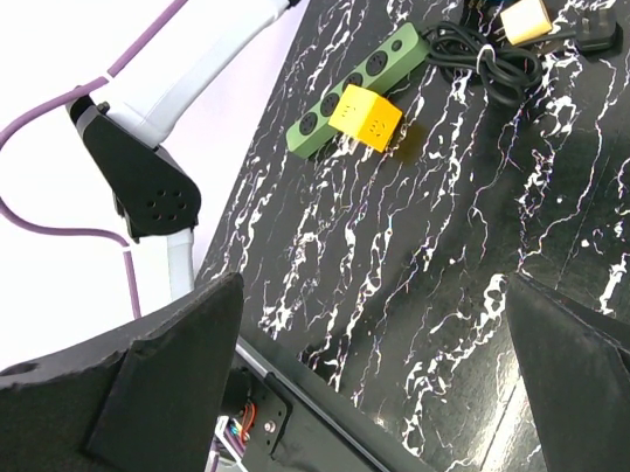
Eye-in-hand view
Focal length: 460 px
1. Seen from the camera, which direction should I sweep my arm to get from the plug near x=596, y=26 over to the yellow cube near x=365, y=116: right or left?
A) right
B) left
B)
2. For the shortest reach from an image edge to the plug, should the arm enter from the right or left edge?
A) right
B) left
A)
